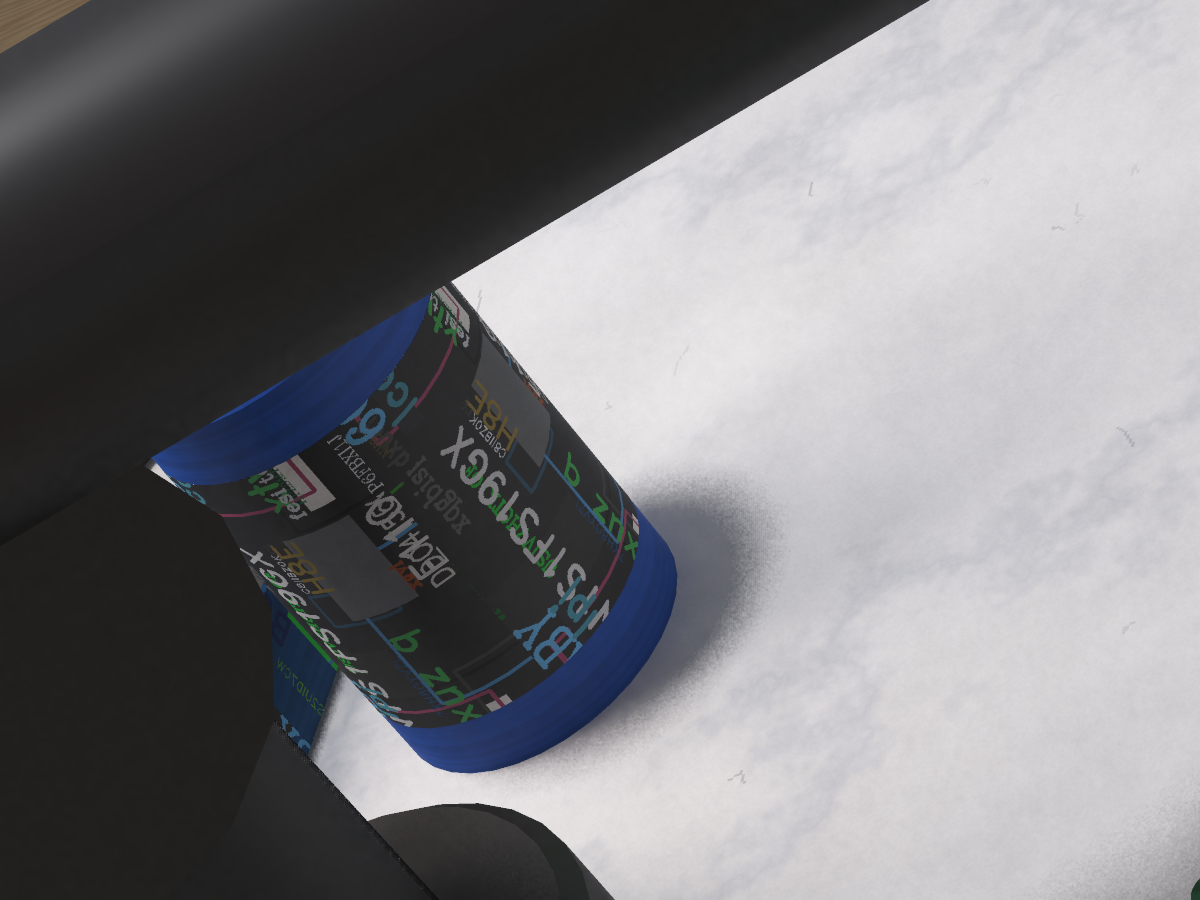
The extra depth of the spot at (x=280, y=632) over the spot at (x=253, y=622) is 8.7 inches.
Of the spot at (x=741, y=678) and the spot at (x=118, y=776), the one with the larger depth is the spot at (x=741, y=678).
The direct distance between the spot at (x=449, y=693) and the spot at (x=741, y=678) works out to 2.4 inches.
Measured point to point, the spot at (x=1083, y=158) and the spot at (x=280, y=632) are 7.8 inches apart.
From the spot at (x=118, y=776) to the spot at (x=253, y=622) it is 1.4 inches.
